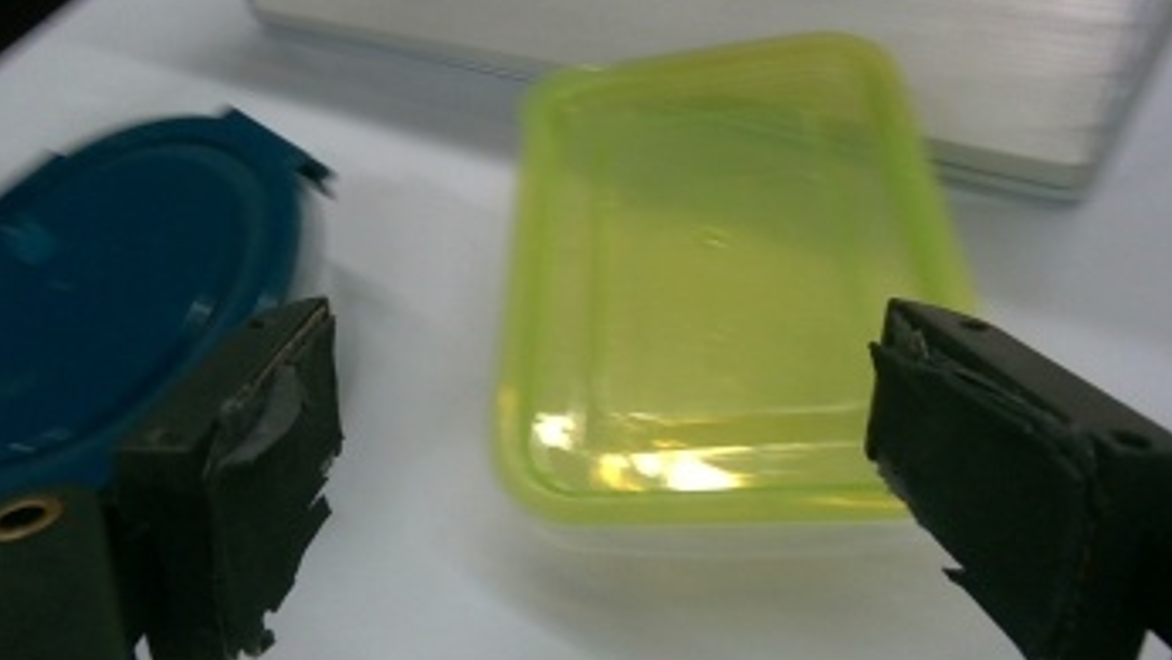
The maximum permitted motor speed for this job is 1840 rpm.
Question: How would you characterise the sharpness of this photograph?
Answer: The photograph is noticeably blurry, with soft edges on the objects.

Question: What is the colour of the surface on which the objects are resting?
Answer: The objects are resting on a white surface.

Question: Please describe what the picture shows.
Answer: The picture shows two dark gripper fingers in front of a container with a translucent yellow-green lid, with a round blue lid to the left and a silvery object behind.

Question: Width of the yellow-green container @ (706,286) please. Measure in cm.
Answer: Approximately 11.2cm.

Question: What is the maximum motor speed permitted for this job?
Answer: 1840 rpm

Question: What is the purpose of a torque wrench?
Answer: A torque wrench is used to tighten a fastener to a specified torque.

